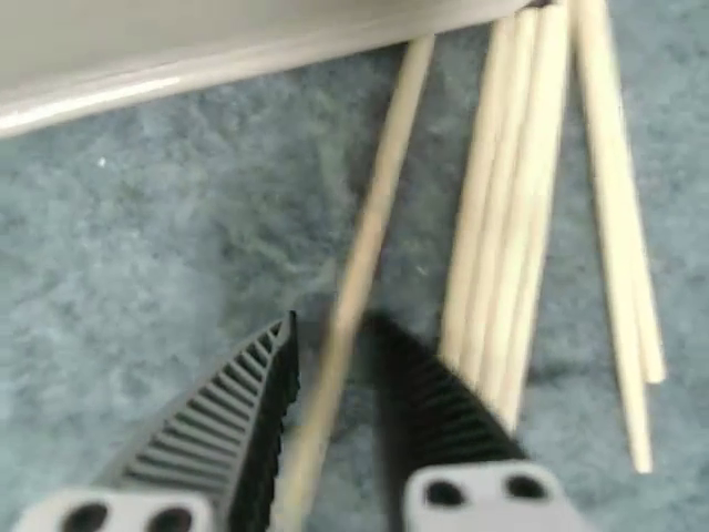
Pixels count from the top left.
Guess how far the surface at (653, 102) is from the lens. 131 millimeters.
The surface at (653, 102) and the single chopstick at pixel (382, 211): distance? 77 millimeters.
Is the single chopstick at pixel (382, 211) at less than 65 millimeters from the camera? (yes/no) No.
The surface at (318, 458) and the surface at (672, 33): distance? 143 millimeters.
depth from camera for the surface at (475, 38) 126 millimeters.
